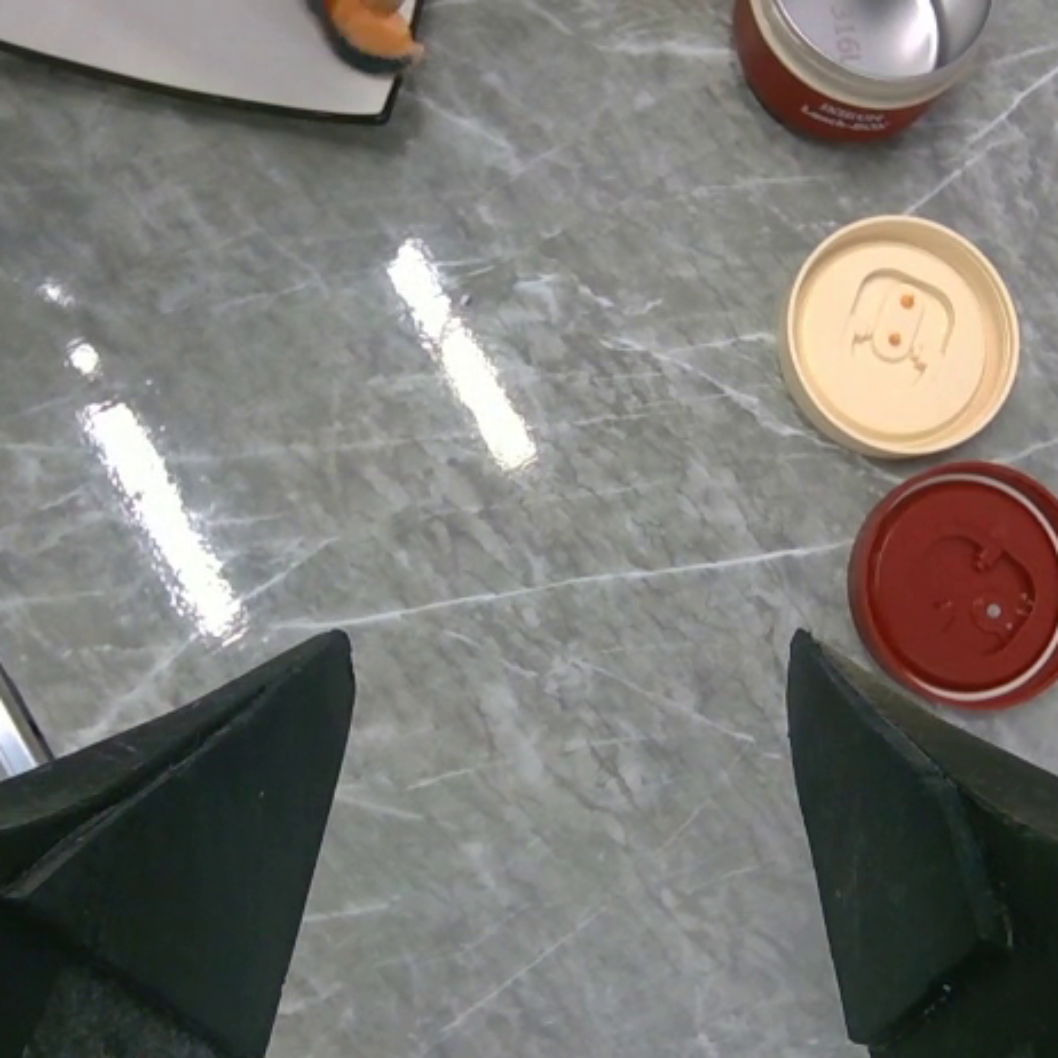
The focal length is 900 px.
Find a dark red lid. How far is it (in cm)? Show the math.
Position in the image: (969, 566)
Edges: (972, 463), (972, 706)
Apparent size = 706 - 463 = 243 px
Real size ≈ 11.6 cm
Depth = focal length * real size / apparent size = 900 * 11.6 / 243 = 43.0 cm
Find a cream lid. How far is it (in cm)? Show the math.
Position in the image: (896, 344)
Edges: (796, 286), (1009, 393)
Apparent size = sqrt((1009 - 796)^2 + (393 - 286)^2) = 238 px
Real size ≈ 11.5 cm
Depth = focal length * real size / apparent size = 900 * 11.5 / 238 = 43.5 cm
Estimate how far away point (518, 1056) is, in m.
0.396
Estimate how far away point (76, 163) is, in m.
0.408
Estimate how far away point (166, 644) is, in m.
0.394
